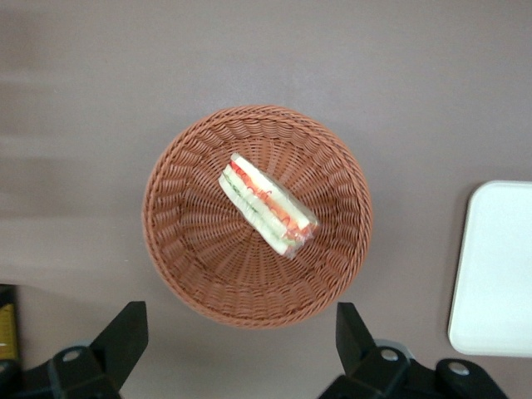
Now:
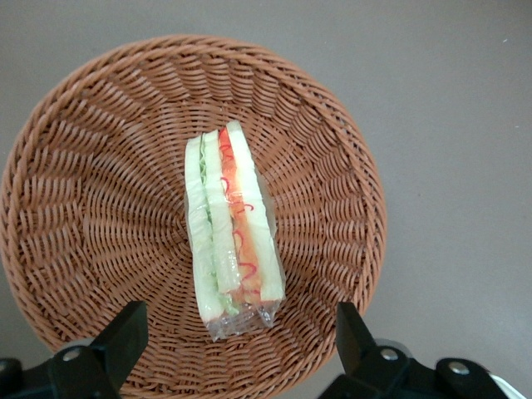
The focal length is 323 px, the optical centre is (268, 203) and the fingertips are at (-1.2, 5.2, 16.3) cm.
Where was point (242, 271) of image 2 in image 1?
[284, 223]
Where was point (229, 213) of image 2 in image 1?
[261, 202]
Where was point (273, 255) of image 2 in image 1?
[293, 206]
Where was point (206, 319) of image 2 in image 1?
[282, 253]
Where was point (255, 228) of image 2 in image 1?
[277, 200]
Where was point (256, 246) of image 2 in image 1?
[282, 208]
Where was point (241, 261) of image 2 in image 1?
[281, 219]
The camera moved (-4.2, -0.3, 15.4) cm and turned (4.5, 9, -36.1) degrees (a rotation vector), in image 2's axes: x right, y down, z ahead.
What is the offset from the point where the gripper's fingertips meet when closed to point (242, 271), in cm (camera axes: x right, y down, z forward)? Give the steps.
Match in image 1: (284, 223)
Lens distortion: small
Corrected for the turn = (284, 223) rotated by (-4.5, -9, 36.1) degrees = (213, 237)
Parallax in y = 237 - 271 = -34 px
Pixels from centre = 237 - 203 = 34 px
Depth = (focal length * move down - pixels from centre * move ahead) / parallax = (323 * (-0.3) - 34 * 15.4) / (-34) = (-96.9 - 523.6) / (-34) = -620.5 / (-34) = 18.2 cm
Right of the camera = (x - centre x) * depth / focal length = (242 - 268) * 18.2 / 323 = -1.5 cm
Down from the camera = (y - centre y) * depth / focal length = (271 - 203) * 18.2 / 323 = 3.8 cm
From the fingertips = (right, down, depth) - fingertips = (-1.5, 3.8, 18.2) - (-1.2, 5.2, 16.3) = (-0.3, -1.4, 1.9) cm
Would closing now pinch that exact spot? no
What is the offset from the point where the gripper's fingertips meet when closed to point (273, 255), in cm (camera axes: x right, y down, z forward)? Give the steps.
Match in image 1: (293, 206)
Lens distortion: small
Corrected for the turn = (293, 206) rotated by (-4.5, -9, 36.1) degrees = (231, 229)
Parallax in x = 231 - 273 = -42 px
Pixels from centre = 231 - 268 = -37 px
Depth = (focal length * move right - pixels from centre * move ahead) / parallax = (323 * (-4.2) - (-37) * 15.4) / (-42) = (-1356.6 - (-569.8)) / (-42) = -786.8 / (-42) = 18.7 cm
Right of the camera = (x - centre x) * depth / focal length = (273 - 268) * 18.7 / 323 = 0.3 cm
Down from the camera = (y - centre y) * depth / focal length = (255 - 203) * 18.7 / 323 = 3.0 cm
From the fingertips = (right, down, depth) - fingertips = (0.3, 3.0, 18.7) - (-1.2, 5.2, 16.3) = (1.5, -2.2, 2.4) cm
Would closing now pinch that exact spot? no
